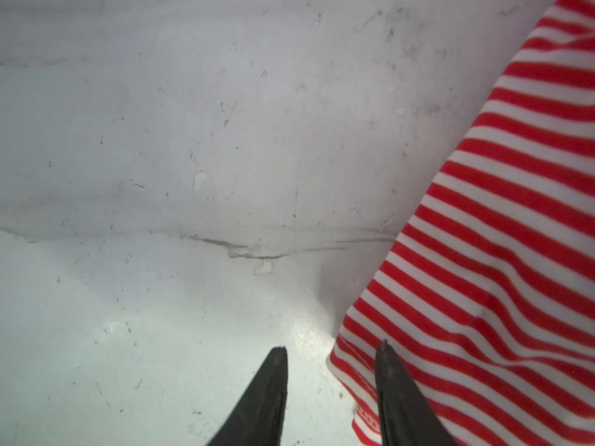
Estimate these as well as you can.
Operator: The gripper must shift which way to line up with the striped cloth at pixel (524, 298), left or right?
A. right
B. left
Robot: A. right
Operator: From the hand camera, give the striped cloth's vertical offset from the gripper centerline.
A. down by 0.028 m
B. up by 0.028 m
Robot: B. up by 0.028 m
